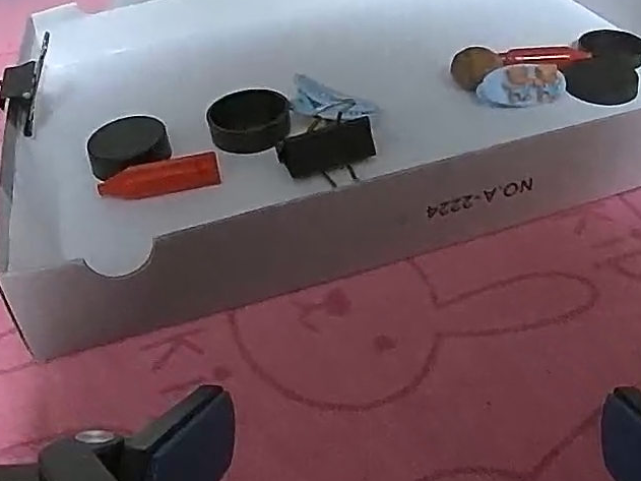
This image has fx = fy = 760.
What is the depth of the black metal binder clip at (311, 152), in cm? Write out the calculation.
Physical span ≈ 3.8 cm
Edge pixels: (276, 154), (376, 151)
Span in pixels = √((376 - 276)² + (154 - 151)²) = 100 px
Distance = focal length × physical span / span in pixels = 760 × 3.8 / 100 = 28.9 cm
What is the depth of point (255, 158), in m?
0.291
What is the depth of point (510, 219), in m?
0.252
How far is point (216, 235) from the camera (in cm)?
20.7
